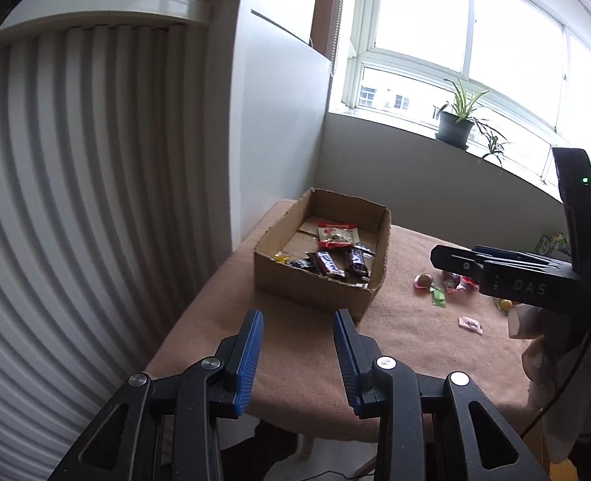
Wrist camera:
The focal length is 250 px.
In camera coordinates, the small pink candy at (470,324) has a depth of 29.8 centimeters.
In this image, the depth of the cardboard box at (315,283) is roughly 28.5 centimeters.
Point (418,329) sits 29.7 centimeters from the camera.
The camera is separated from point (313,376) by 23.6 centimeters.
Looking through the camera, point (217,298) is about 31.9 centimeters away.
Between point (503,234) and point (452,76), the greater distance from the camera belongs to point (452,76).
